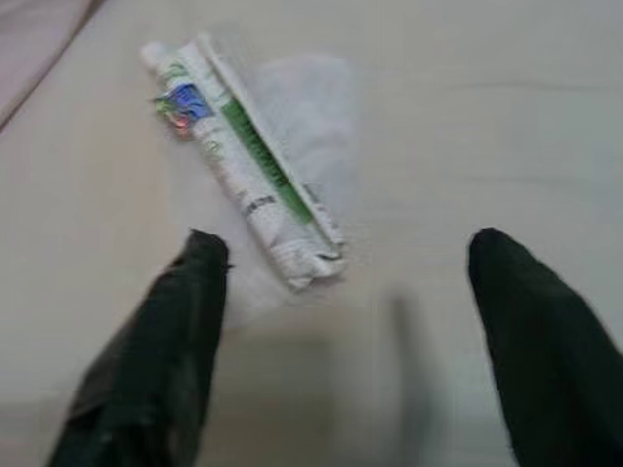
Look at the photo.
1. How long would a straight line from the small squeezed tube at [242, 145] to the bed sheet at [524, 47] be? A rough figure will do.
0.13 meters
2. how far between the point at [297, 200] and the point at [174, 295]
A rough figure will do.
0.13 meters
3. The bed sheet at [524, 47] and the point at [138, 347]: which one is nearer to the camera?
the point at [138, 347]
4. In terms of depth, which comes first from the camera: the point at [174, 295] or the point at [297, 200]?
the point at [174, 295]
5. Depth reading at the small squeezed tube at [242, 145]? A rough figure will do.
0.22 meters
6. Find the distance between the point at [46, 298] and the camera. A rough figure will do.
0.20 meters
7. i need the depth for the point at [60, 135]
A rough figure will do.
0.23 meters
